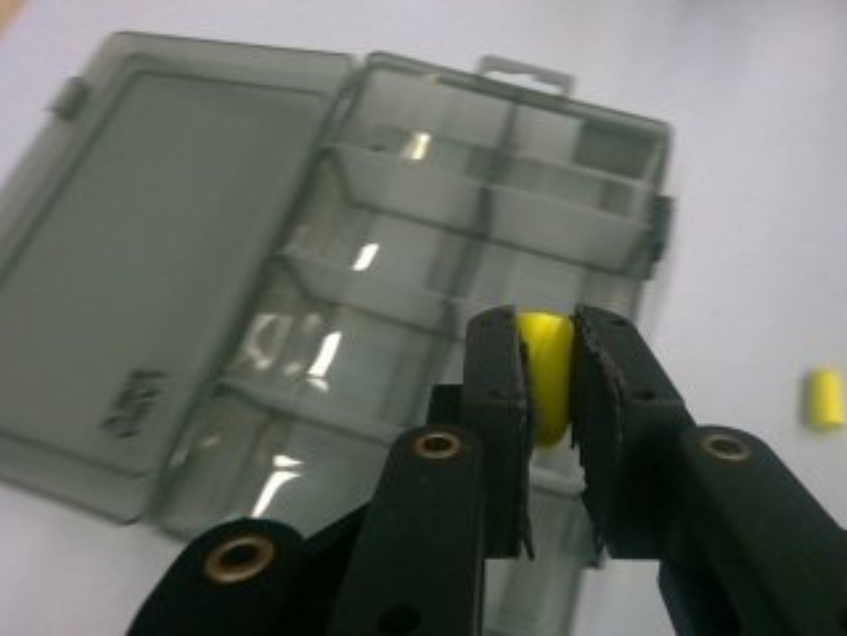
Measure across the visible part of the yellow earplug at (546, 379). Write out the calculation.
Real size ≈ 2.3 cm
Edge pixels: (546, 314), (546, 446)
Size in the image = 446 - 314 = 132 px
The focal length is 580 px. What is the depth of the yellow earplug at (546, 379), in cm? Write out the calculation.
Depth = focal length · real size / size in the image = 580 · 2.3 / 132 = 10.1 cm
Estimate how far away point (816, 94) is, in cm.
29.6
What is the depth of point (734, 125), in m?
0.287
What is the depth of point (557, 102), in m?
0.240
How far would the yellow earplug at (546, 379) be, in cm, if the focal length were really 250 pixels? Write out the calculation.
Depth = focal length · real size / size in the image = 250 · 2.3 / 132 = 4.4 cm
